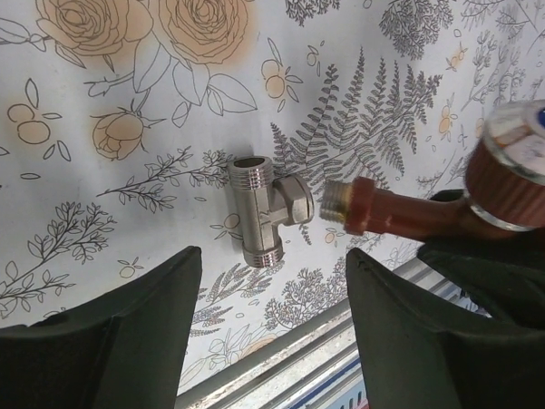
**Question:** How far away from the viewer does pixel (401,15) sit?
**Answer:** The camera is 195 mm from pixel (401,15).

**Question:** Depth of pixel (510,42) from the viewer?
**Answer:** Its depth is about 273 mm.

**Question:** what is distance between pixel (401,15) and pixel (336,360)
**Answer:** roughly 240 mm

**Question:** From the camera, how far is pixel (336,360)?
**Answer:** The camera is 271 mm from pixel (336,360).

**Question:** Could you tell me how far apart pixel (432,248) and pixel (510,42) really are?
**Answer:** Best guess: 227 mm.

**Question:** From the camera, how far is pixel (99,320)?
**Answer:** Its depth is about 74 mm.

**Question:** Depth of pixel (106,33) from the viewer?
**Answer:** Its depth is about 119 mm.

